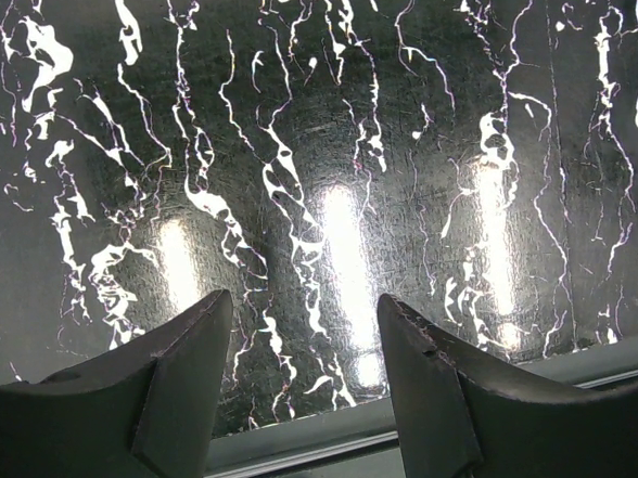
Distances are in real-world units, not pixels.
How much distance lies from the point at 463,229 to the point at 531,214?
57mm

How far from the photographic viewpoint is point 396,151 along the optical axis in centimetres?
31.3

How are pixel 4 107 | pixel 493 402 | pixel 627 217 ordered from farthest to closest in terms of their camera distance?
pixel 627 217 → pixel 4 107 → pixel 493 402

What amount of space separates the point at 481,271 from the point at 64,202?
308 mm

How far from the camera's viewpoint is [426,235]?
32.2 cm

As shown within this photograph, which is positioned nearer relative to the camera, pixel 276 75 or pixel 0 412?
pixel 0 412

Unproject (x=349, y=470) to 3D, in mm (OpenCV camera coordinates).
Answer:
(25, 185, 331)

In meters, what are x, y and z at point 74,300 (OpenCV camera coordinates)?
(-0.171, 0.043, 0.289)

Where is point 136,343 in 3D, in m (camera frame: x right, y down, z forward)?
(-0.042, 0.024, 0.095)

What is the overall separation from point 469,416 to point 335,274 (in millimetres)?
243

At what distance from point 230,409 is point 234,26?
274 millimetres

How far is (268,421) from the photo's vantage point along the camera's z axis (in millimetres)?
318

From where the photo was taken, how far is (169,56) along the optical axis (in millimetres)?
284

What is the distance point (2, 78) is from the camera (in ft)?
0.887

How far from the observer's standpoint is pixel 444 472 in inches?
3.30

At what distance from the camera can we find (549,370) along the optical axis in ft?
1.148

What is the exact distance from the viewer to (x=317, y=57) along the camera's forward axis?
0.979ft

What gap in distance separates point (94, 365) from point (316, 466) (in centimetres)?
29.6

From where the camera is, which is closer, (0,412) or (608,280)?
(0,412)

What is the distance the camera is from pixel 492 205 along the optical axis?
327 mm

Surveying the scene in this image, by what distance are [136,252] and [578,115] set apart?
0.347 m

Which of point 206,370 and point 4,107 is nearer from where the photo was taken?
point 206,370

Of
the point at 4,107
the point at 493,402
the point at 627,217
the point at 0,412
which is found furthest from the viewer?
the point at 627,217
